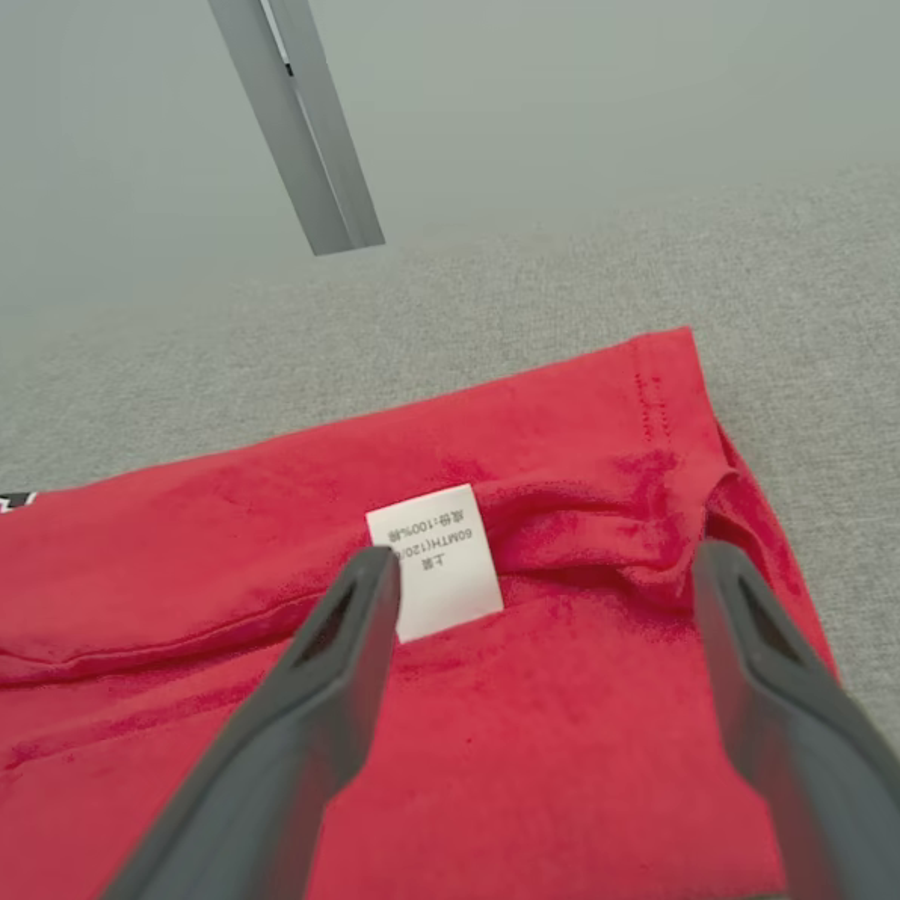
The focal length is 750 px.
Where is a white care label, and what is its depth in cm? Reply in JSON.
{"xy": [429, 527], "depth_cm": 17.7}
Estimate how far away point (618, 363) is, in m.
0.217
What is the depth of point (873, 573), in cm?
18.2
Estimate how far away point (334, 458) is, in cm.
21.9
